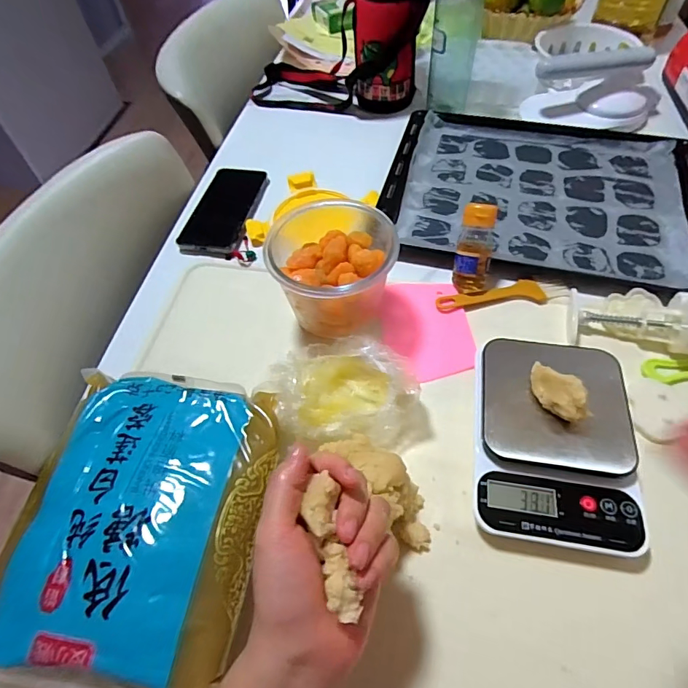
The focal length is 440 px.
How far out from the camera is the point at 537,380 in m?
0.389

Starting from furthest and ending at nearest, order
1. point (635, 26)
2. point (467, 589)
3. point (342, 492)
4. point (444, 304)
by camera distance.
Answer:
point (635, 26)
point (444, 304)
point (467, 589)
point (342, 492)

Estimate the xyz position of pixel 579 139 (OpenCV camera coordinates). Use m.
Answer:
(0.345, -0.300, 0.652)

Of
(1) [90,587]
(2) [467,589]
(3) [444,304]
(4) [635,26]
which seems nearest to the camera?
(1) [90,587]

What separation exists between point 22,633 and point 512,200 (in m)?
0.653

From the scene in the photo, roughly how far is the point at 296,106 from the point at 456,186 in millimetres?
333

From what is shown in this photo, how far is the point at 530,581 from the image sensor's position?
34.4 centimetres

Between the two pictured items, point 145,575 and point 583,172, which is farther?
point 583,172

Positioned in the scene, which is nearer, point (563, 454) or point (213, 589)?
point (213, 589)

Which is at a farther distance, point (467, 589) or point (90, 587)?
point (467, 589)

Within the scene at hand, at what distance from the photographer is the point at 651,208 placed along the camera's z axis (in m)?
0.562

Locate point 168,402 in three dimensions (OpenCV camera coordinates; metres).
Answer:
(-0.155, 0.052, 0.394)

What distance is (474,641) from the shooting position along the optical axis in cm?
32.8

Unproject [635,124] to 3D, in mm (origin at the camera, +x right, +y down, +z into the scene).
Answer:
(430, -323, 656)

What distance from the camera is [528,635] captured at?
0.327 m

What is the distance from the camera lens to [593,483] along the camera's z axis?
0.359 meters

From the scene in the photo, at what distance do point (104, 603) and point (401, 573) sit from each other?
0.213 metres

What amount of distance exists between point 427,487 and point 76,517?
0.912 ft

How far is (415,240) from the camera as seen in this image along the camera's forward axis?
0.550m

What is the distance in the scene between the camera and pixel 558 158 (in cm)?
63.6

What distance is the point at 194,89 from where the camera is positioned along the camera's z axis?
0.679 m

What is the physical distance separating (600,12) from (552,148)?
345 millimetres

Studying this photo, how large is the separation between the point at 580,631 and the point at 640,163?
0.598 m
